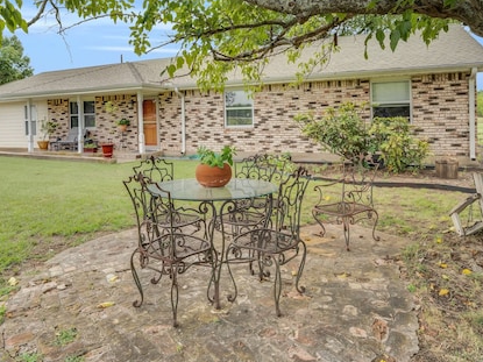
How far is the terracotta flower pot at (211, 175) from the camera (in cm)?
399.8
